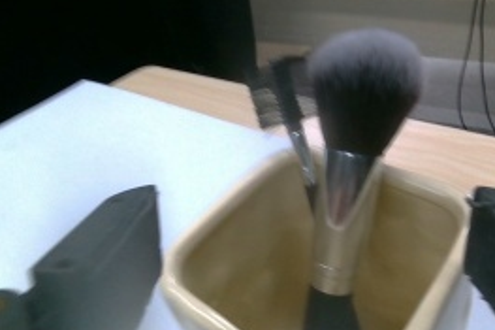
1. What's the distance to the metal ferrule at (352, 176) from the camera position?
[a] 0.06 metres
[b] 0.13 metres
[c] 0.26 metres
b
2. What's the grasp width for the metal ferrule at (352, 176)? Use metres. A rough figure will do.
0.02 metres
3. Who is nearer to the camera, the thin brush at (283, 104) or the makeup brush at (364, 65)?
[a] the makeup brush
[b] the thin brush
a
